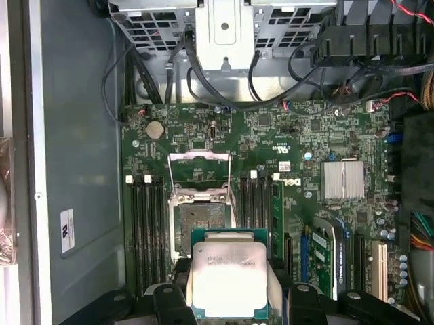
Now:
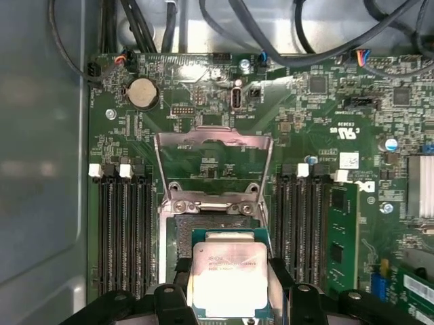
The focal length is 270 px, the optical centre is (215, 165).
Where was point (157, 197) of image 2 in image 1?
[167, 193]
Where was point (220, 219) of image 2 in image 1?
[206, 206]
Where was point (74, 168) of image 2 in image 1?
[115, 178]
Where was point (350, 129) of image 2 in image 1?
[285, 147]
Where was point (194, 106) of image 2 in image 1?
[187, 136]
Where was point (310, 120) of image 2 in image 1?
[259, 142]
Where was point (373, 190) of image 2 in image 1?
[300, 184]
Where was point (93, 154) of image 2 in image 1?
[125, 169]
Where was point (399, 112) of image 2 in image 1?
[314, 135]
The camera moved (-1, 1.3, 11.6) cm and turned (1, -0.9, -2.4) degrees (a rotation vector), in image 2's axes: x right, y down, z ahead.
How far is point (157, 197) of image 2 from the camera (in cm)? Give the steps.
Same point in image 1: (167, 193)
Lens distortion: small
With the camera's turn undone = (167, 193) rotated by (-1, 0.9, 2.4) degrees = (170, 196)
Disparity in x = 170 - 157 = 13 px
Pixels from centre = 170 - 215 = -45 px
Depth = (focal length × move right - pixels from centre × move ahead) / disparity = (270 × (-1) - (-45) × 11.6) / 13 = (-270 - (-522)) / 13 = 252 / 13 = 19.4 cm
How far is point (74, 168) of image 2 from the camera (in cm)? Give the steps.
Same point in image 1: (115, 178)
Lens distortion: small
With the camera's turn undone = (115, 178) rotated by (-1, 0.9, 2.4) degrees = (119, 179)
Disparity in x = 119 - 74 = 45 px
Pixels from centre = 119 - 215 = -96 px
Depth = (focal length × move right - pixels from centre × move ahead) / disparity = (270 × (-1) - (-96) × 11.6) / 45 = (-270 - (-1113.6)) / 45 = 843.6 / 45 = 18.7 cm
